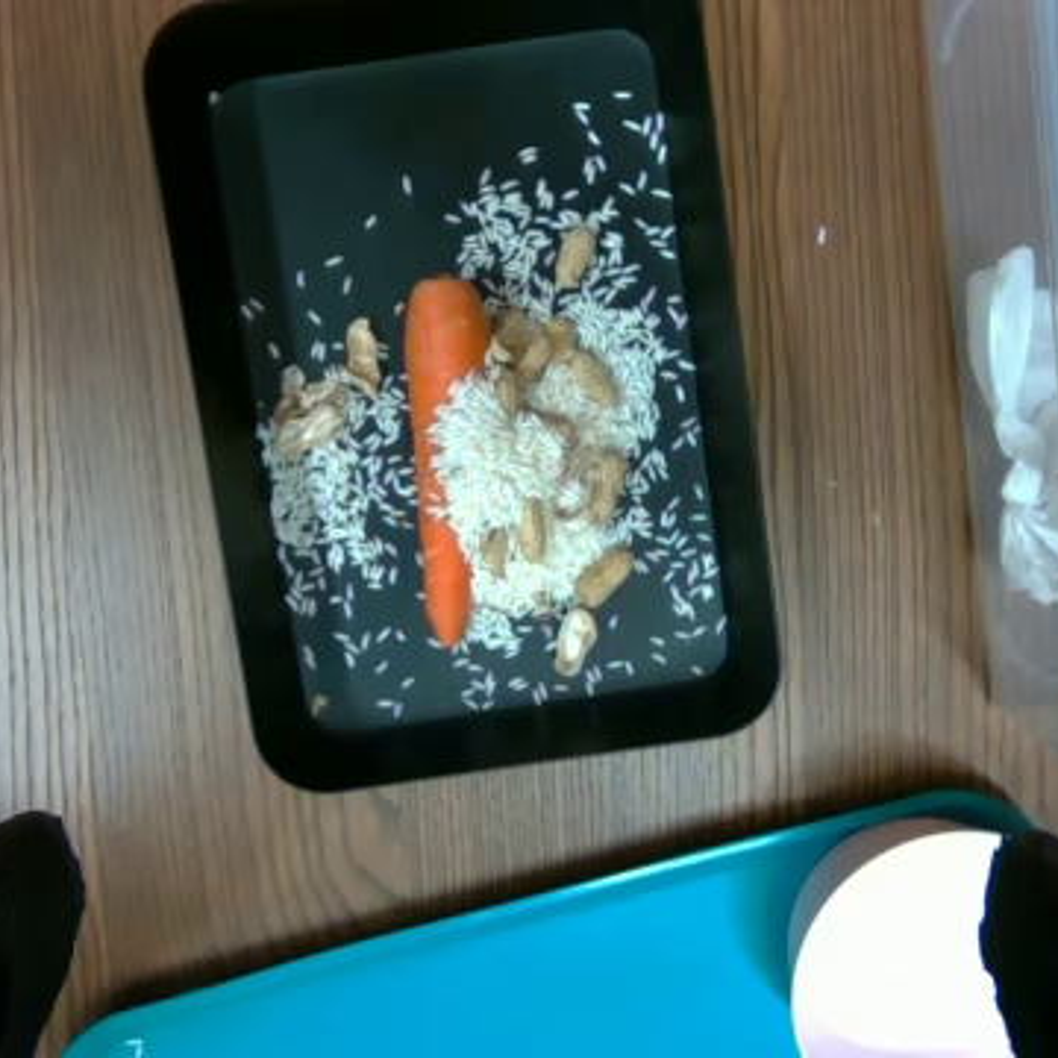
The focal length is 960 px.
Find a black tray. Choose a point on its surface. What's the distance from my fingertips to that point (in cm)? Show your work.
Where the fingertips would meet: pixel (525, 869), depth ≈ 9.5 cm
Black tray: pixel (227, 45), depth ≈ 34.4 cm
Forward = object depth - fingertip depth = 34.4 - 9.5 = 24.9 cm
Right of the fingertips ≈ -11.0 cm
Down from the fingertips ≈ -21.0 cm
Total distance = √(forward² + right² + down²) = √(24.9² + (-11.0)² + (-21.0)²) = 34.4 cm
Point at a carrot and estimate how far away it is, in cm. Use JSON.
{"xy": [451, 333], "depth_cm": 33.0}
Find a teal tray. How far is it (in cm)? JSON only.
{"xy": [627, 965], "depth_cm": 38.1}
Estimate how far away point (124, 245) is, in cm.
35.5
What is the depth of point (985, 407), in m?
0.349
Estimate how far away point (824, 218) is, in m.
0.359
